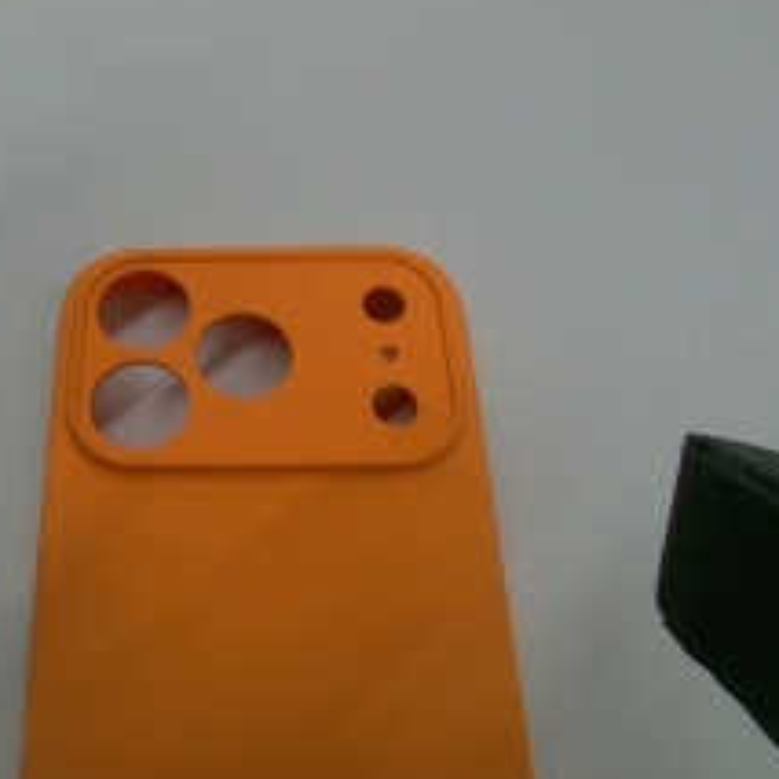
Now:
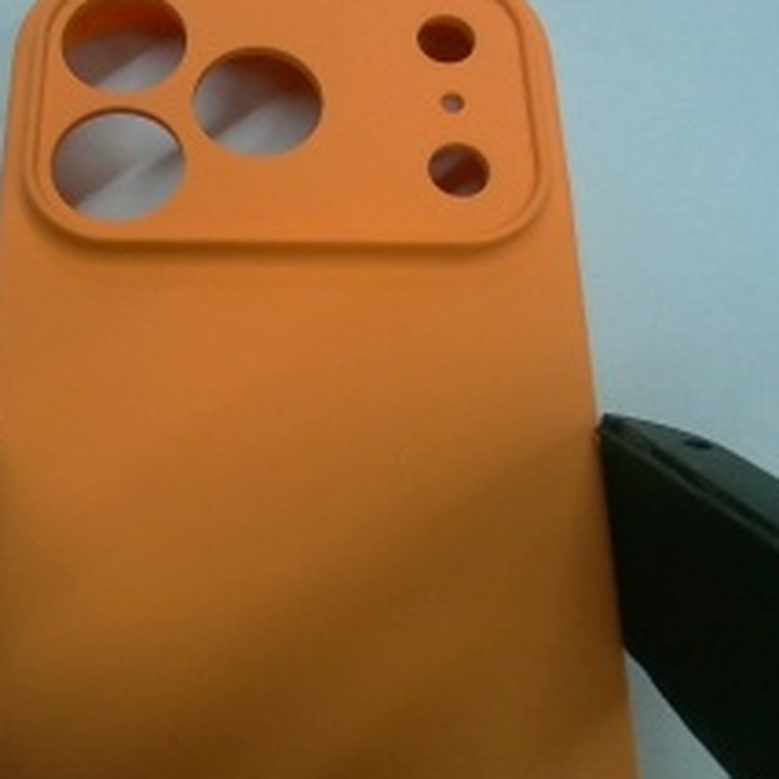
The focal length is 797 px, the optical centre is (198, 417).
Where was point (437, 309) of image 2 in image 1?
[381, 513]
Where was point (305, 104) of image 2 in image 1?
[280, 357]
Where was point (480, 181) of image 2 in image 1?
[411, 414]
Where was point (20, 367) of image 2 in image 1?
[66, 564]
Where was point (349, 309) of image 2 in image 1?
[314, 515]
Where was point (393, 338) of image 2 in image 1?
[348, 537]
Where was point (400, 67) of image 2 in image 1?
[349, 326]
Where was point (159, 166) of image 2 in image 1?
[171, 407]
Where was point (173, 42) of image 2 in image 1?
[181, 309]
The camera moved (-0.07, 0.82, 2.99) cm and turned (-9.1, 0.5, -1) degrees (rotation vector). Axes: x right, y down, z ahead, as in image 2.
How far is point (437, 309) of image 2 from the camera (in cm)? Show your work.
In image 1: (381, 513)
Lens distortion: small
Corrected for the turn = (381, 513) rotated by (9.1, -0.5, 1) degrees = (372, 389)
Disparity in y = 389 - 309 = 80 px
Pixels from centre = 389 - 417 = -28 px
Depth = (focal length · move down - pixels from centre · move ahead) / disparity = (797 · 0.82 - (-28) · 2.99) / 80 = (653.54 - (-83.72)) / 80 = 737.26 / 80 = 9.2 cm
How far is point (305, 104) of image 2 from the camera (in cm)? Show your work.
In image 1: (280, 357)
Lens distortion: small
Corrected for the turn = (280, 357) rotated by (9.1, -0.5, 1) degrees = (277, 229)
Disparity in y = 229 - 104 = 125 px
Pixels from centre = 229 - 417 = -188 px
Depth = (focal length · move down - pixels from centre · move ahead) / disparity = (797 · 0.82 - (-188) · 2.99) / 125 = (653.54 - (-562.12)) / 125 = 1215.66 / 125 = 9.7 cm
